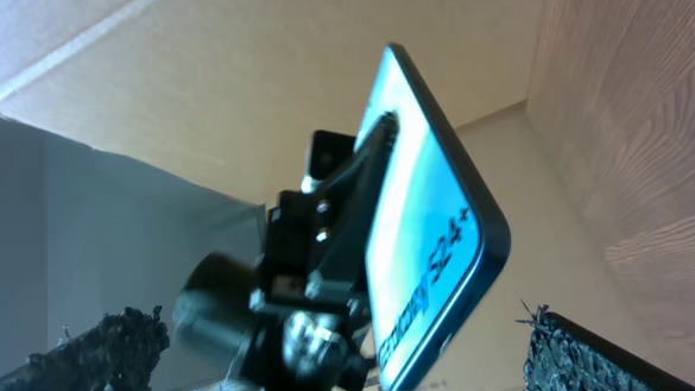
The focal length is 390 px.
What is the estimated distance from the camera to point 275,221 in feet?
0.73

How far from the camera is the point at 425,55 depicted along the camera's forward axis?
63.8 centimetres

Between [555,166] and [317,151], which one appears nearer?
[317,151]

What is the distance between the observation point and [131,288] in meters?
1.04

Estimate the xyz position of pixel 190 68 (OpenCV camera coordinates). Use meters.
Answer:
(-0.217, -0.175, 0.528)

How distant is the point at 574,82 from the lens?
2.026 feet

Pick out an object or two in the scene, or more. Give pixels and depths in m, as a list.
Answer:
- phone [428, 215]: 0.117 m

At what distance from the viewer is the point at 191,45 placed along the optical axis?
494 millimetres

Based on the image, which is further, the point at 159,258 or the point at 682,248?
the point at 159,258

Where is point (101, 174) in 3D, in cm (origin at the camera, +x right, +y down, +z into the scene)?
(-65.9, -5.7, 102.6)

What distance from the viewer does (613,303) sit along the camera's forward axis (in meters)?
0.82

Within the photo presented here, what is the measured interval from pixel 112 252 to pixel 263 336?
948 millimetres

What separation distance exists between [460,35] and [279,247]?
0.54 m

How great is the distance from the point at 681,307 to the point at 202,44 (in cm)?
79.9

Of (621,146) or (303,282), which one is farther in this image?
(621,146)

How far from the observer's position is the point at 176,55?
50.1 cm

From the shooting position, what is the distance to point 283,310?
0.20m

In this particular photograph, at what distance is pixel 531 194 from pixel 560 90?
31.1 centimetres
